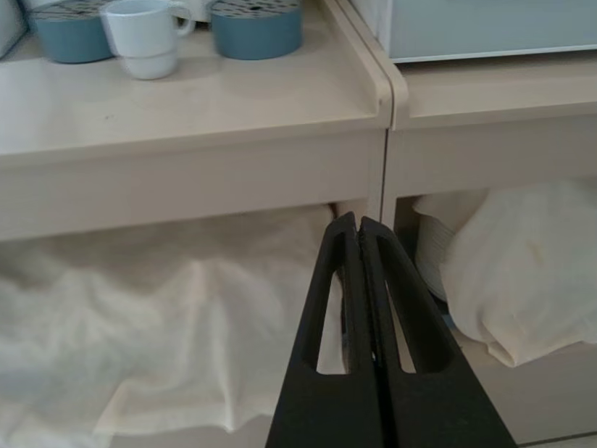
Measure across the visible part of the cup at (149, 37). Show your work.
Real size ≈ 9.7 cm
Edges: (110, 43), (191, 31)
Size in pixels = √((191 - 110)² + (43 - 31)²) = 82 px
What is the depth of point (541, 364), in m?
0.863
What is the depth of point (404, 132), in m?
0.492
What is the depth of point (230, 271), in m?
0.735
